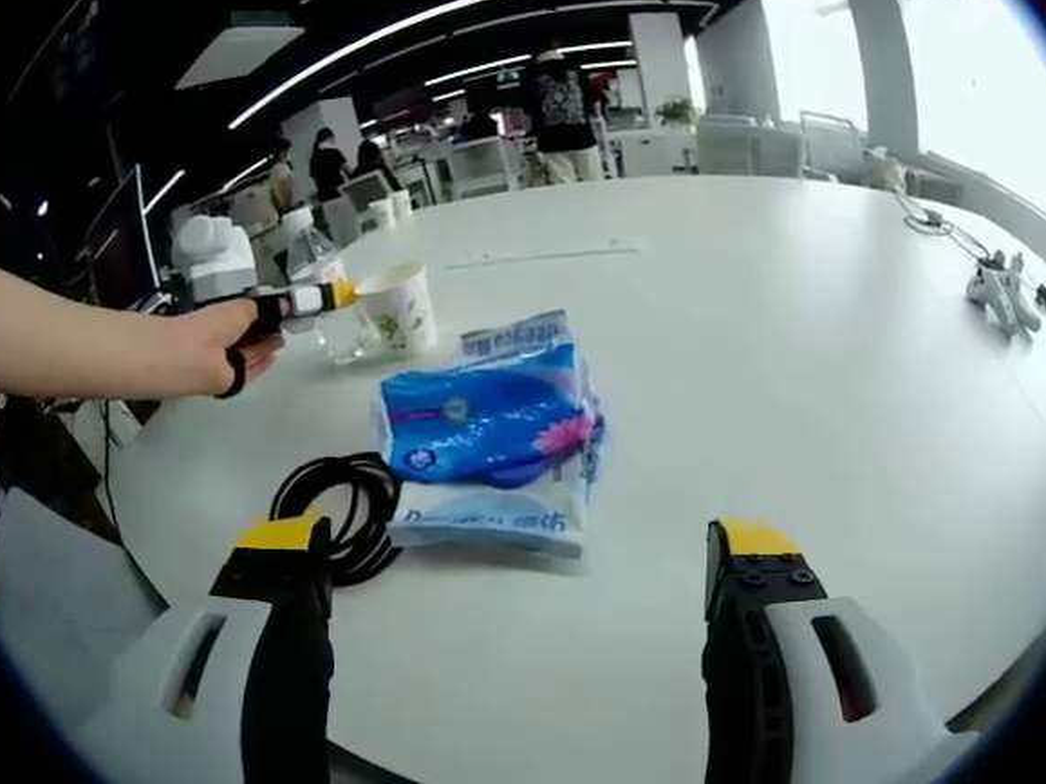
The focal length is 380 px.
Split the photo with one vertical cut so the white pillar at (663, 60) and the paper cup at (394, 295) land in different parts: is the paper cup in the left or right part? Left.
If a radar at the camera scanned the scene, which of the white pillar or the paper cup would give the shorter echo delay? The paper cup.
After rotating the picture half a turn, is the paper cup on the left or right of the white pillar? Right.
